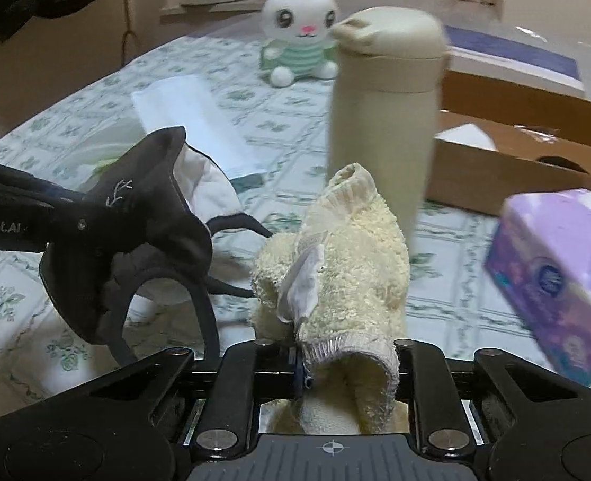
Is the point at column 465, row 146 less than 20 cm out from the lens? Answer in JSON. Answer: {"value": false}
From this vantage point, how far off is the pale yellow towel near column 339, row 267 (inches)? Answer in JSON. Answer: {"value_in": 4.1}
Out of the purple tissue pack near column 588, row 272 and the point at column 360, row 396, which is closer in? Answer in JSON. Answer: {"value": "point at column 360, row 396"}
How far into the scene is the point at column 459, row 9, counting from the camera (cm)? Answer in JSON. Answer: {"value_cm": 129.5}
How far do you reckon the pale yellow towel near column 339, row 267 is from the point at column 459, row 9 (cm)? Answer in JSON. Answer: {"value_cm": 163.7}
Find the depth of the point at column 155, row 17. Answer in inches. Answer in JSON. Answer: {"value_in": 62.5}
